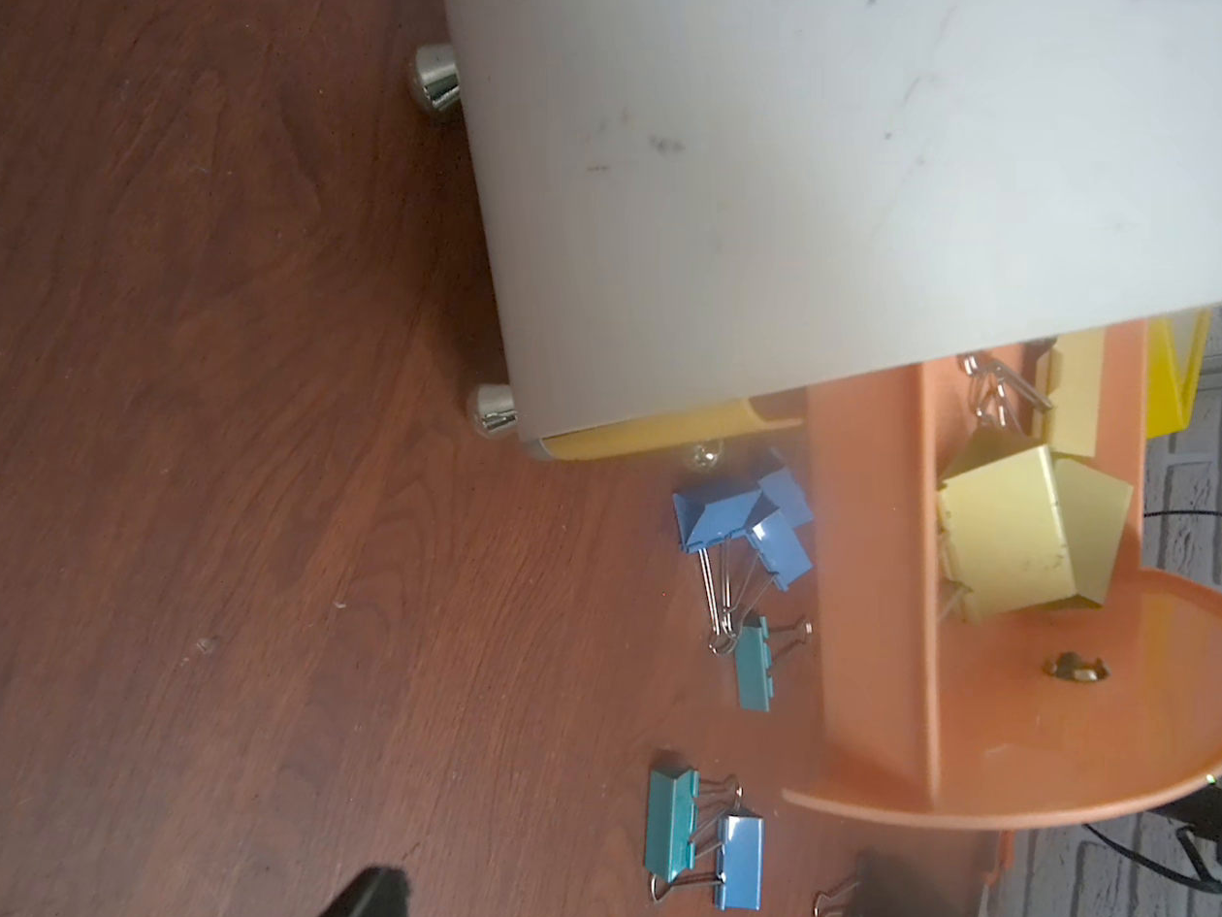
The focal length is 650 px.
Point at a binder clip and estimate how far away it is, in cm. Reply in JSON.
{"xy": [677, 788], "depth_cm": 35.3}
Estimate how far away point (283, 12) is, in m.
0.236
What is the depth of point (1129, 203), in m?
0.119
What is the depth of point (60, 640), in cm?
19.8
